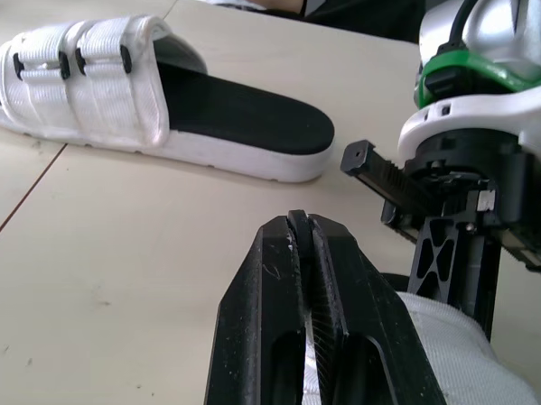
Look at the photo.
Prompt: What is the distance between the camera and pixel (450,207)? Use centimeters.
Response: 14.9 cm

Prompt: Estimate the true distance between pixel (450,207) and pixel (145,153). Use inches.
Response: 7.4 in

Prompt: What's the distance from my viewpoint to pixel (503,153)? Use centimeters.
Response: 13.2 cm

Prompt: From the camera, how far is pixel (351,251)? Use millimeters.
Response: 75 mm

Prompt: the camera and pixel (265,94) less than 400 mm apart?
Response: yes

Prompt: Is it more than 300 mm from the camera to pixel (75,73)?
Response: no

